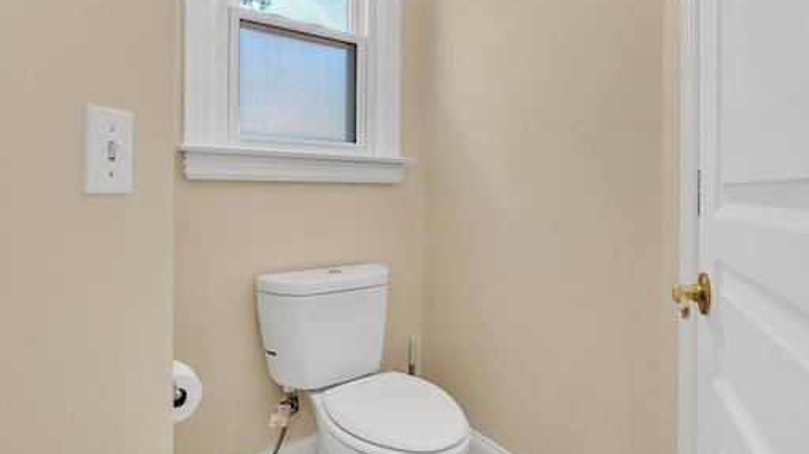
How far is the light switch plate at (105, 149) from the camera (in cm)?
58.3
